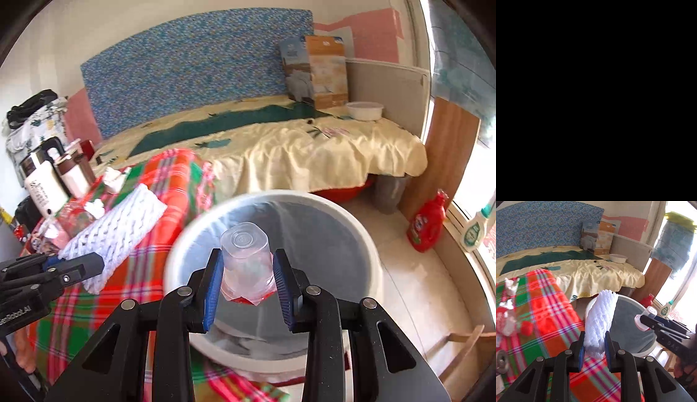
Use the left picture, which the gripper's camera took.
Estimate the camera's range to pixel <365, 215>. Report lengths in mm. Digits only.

867

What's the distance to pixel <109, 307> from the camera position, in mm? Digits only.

162

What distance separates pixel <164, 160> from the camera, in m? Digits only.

0.450

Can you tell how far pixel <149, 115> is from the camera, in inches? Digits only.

50.2

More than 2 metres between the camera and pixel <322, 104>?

no

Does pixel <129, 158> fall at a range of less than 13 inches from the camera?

no

